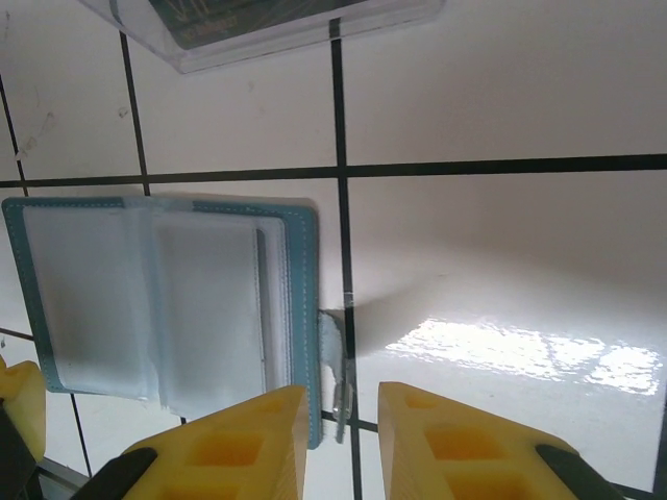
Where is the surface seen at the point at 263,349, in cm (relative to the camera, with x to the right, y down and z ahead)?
(-2.8, 3.8, 16.7)

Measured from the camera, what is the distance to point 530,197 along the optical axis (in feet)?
0.39

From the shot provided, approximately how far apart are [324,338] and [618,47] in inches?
4.99

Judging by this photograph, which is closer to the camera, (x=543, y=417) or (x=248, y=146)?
(x=543, y=417)

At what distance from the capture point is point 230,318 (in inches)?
6.68

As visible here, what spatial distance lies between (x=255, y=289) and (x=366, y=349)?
0.05 meters

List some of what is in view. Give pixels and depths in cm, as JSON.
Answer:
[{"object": "dark credit card", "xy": [229, 16], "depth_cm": 13.4}]

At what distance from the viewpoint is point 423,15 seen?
12.0 centimetres

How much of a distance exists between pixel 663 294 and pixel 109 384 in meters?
0.23

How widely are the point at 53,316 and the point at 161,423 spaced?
0.262 feet

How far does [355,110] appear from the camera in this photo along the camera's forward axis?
136mm

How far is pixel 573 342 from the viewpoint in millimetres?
123

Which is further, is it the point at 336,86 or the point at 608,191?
the point at 336,86

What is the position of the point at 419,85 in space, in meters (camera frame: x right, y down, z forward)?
(0.026, -0.051, 0.125)

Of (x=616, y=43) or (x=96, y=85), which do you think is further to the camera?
(x=96, y=85)

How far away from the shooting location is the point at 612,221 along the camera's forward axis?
0.11 meters

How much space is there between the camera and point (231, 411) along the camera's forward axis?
76 millimetres

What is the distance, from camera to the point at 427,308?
0.463 feet
